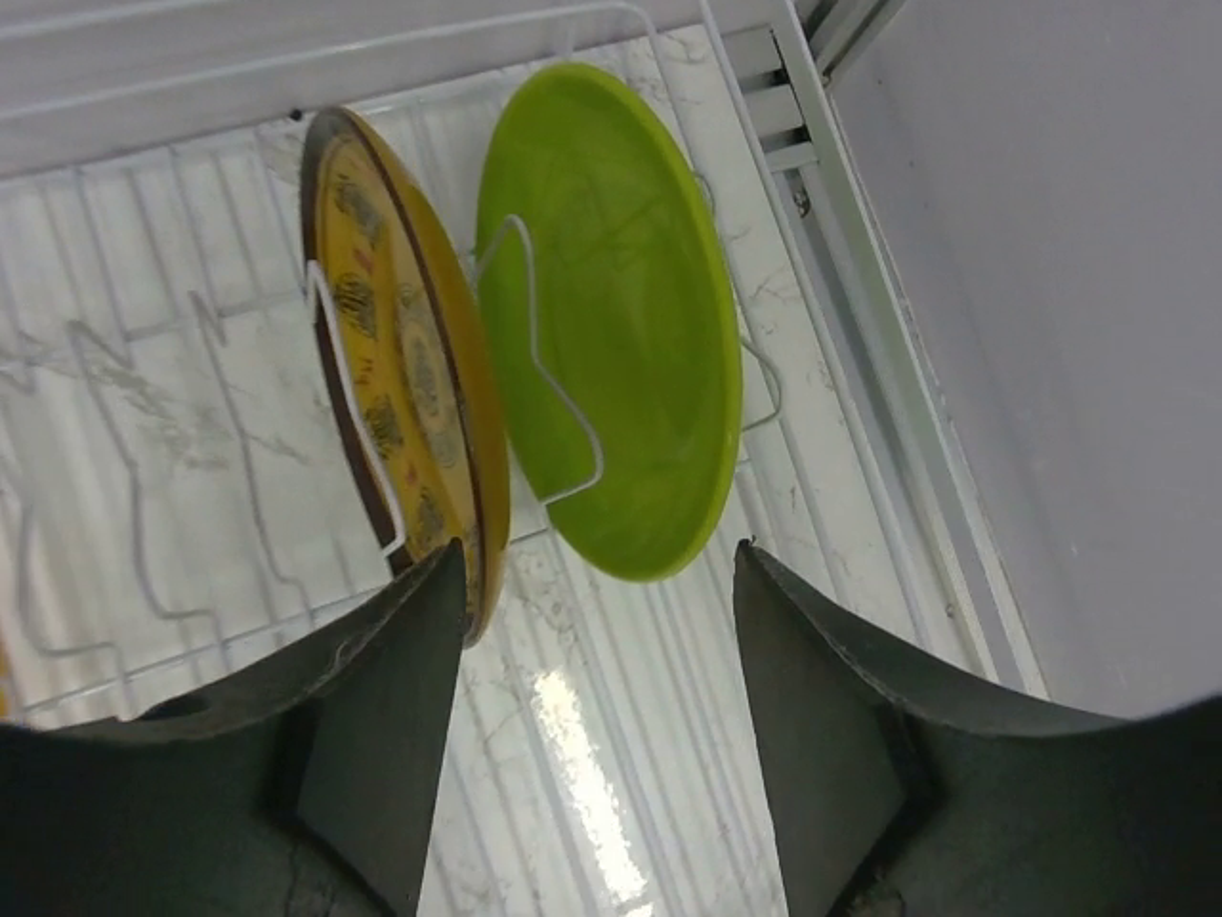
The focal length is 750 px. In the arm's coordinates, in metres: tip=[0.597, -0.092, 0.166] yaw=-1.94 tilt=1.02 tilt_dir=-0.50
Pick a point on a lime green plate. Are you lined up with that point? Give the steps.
Lime green plate: at (638, 329)
Spot straight below the gripper: (525, 567)
Error right in the picture ≈ 0.022 m
Error up in the picture ≈ 0.067 m
Picture right, in the arm's axes = (cos(yaw), sin(yaw)) = (cos(-1.94), sin(-1.94)) = (-0.361, -0.933)
Picture up, in the arm's axes = (-sin(yaw), cos(yaw)) = (0.933, -0.361)
Move = error right · picture right + error up · picture up = 0.022 · (-0.361, -0.933) + 0.067 · (0.933, -0.361) = (0.055, -0.045) m
Target = tip + move = (0.597, -0.092) + (0.055, -0.045) = (0.652, -0.137) m
Distance to move = √(0.055² + (-0.045)²) = 0.071 m
Lined up (within 0.02 m)? 0.071 ≥ 0.02, so no
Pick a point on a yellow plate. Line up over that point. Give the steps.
Yellow plate: at (375, 237)
Spot straight below the gripper: (525, 567)
Error right in the picture ≈ -0.052 m
Error up in the picture ≈ 0.093 m
Picture right, in the arm's axes = (cos(yaw), sin(yaw)) = (cos(-1.94), sin(-1.94)) = (-0.361, -0.933)
Picture up, in the arm's axes = (-sin(yaw), cos(yaw)) = (0.933, -0.361)
Move = error right · picture right + error up · picture up = -0.052 · (-0.361, -0.933) + 0.093 · (0.933, -0.361) = (0.106, 0.015) m
Target = tip + move = (0.597, -0.092) + (0.106, 0.015) = (0.703, -0.077) m
Distance to move = √(0.106² + 0.015²) = 0.107 m
Lined up before moving (within 0.02 m)? 0.107 ≥ 0.02, so no
